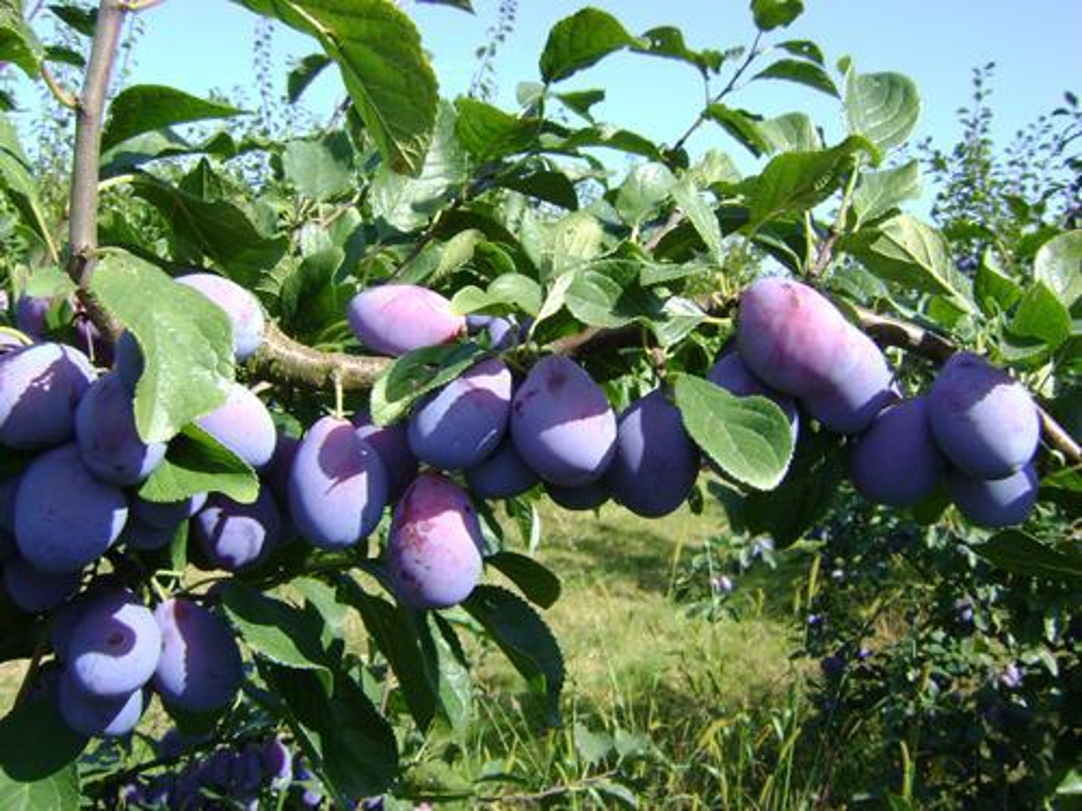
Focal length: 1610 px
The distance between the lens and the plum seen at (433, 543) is 62 cm.
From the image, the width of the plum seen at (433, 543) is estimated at 4 cm.
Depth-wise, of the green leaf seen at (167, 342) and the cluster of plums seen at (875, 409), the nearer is the green leaf.
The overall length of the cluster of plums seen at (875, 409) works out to 13 cm.
